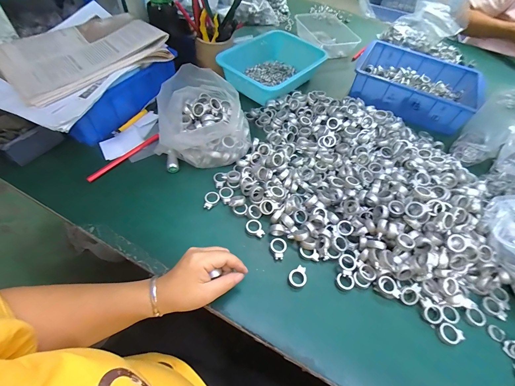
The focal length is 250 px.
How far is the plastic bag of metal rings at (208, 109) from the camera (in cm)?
48.9
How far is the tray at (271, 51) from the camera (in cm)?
67.7
